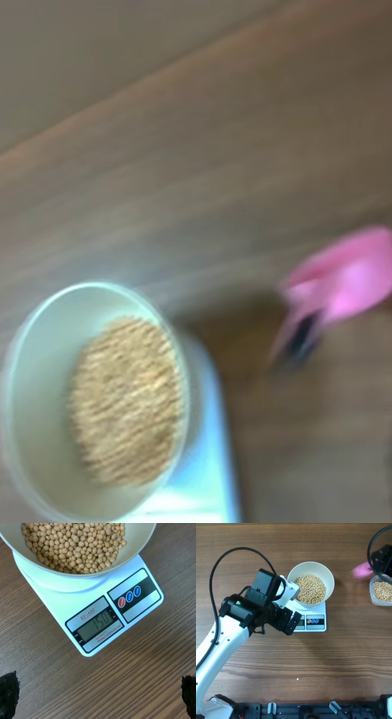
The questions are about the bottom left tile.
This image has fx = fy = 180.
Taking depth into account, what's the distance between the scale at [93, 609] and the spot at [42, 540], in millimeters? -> approx 106 mm
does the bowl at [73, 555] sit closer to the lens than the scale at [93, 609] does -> yes
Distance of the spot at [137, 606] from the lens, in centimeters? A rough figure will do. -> The camera is 26 cm from the spot at [137, 606].
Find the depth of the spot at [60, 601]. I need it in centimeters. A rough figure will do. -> Maybe 24 cm.
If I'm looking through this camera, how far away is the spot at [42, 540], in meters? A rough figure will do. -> Maybe 0.21 m.
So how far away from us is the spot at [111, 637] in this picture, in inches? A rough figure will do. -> Somewhere near 10 in.
